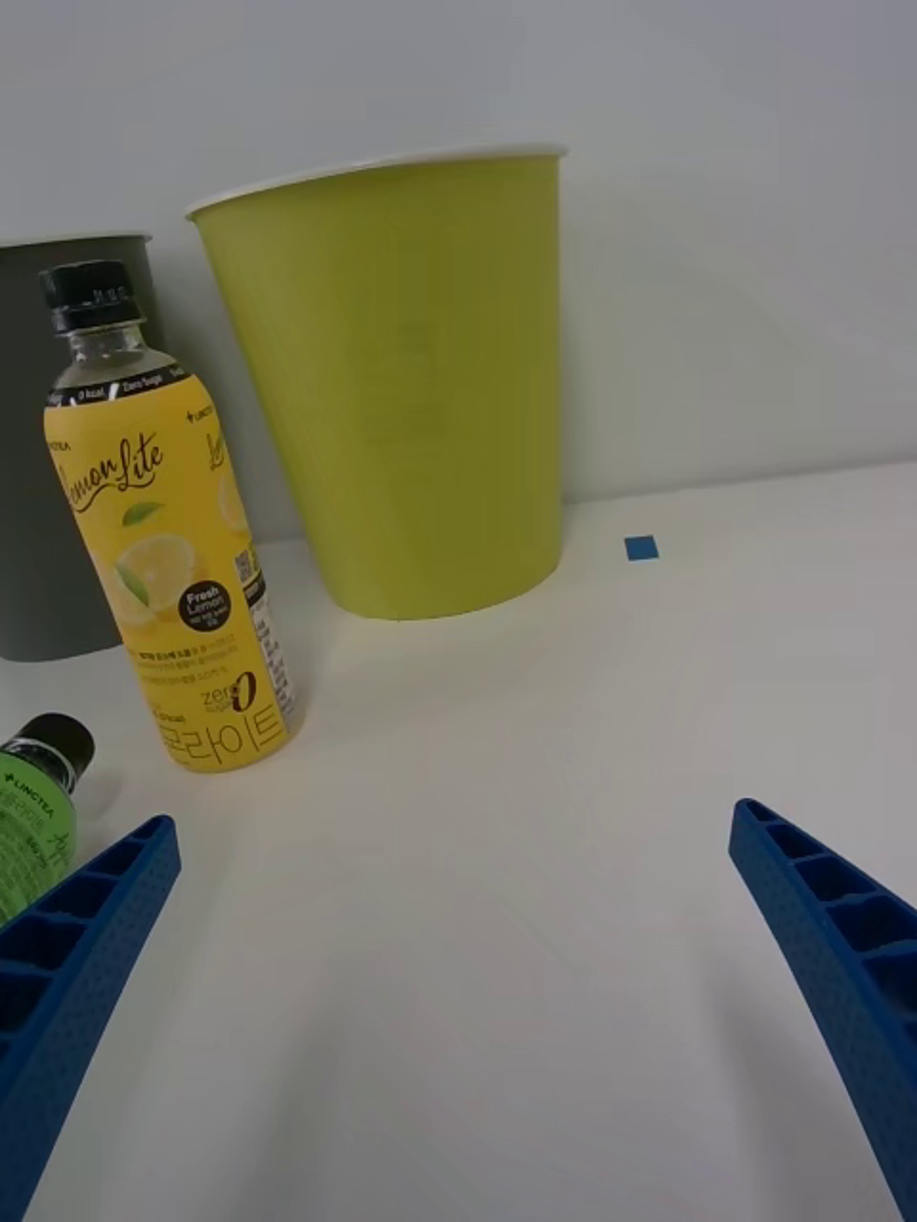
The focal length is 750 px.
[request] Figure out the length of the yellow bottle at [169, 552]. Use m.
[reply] Around 0.204 m
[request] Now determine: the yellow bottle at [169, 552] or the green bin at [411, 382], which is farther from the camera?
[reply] The green bin
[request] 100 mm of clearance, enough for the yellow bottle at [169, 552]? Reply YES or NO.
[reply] YES
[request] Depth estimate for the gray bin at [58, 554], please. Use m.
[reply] Around 0.430 m
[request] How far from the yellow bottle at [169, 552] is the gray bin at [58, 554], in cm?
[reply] Around 18.9 cm
